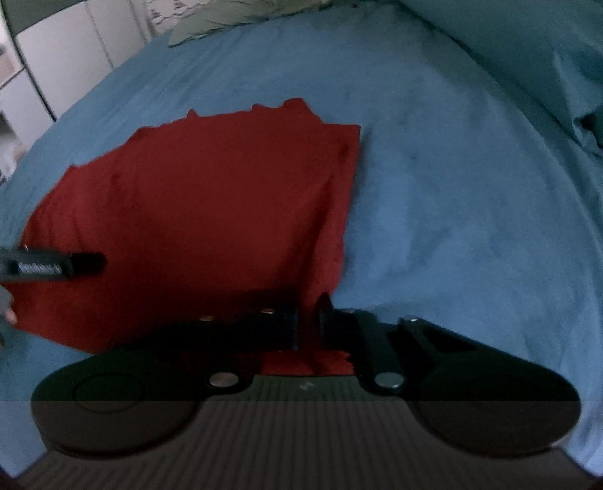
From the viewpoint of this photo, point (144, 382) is 5 cm away.
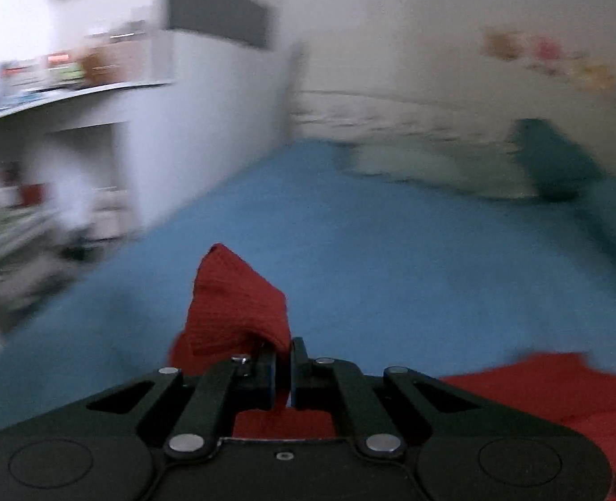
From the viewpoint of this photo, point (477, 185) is 101 cm away.
